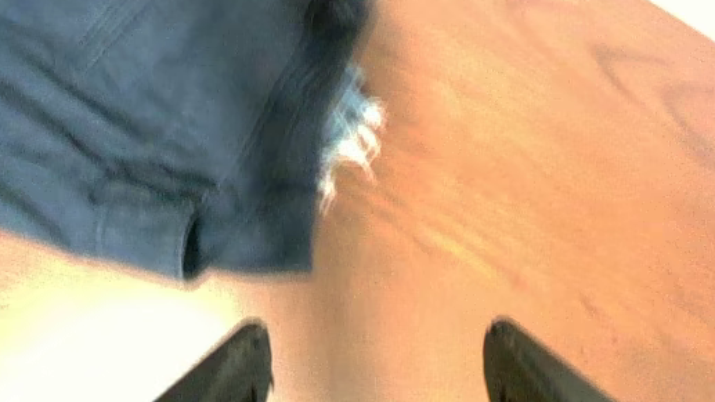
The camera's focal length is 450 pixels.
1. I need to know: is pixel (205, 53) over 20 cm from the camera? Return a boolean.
True
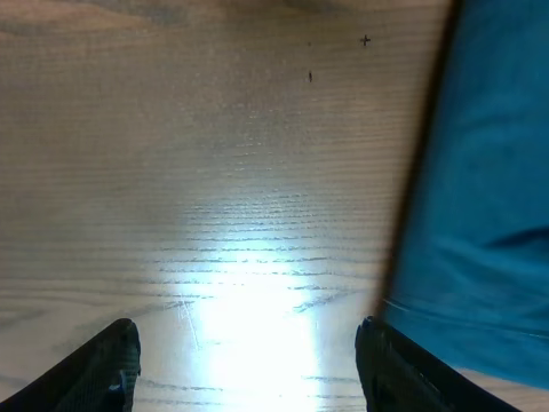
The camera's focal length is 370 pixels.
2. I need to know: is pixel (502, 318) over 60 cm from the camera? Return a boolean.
False
